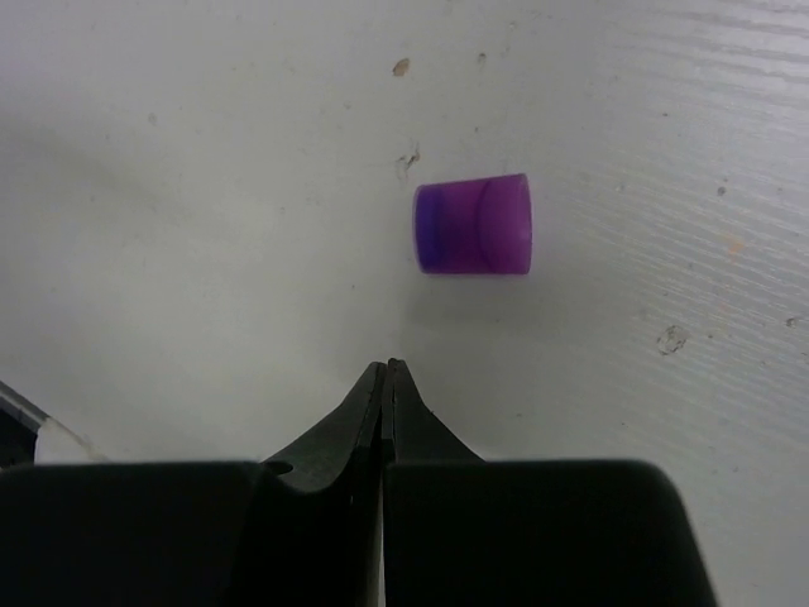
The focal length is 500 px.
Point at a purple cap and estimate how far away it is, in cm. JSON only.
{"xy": [470, 224], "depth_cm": 13.3}
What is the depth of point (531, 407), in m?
0.15
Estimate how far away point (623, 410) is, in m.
0.14
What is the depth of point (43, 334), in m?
0.25
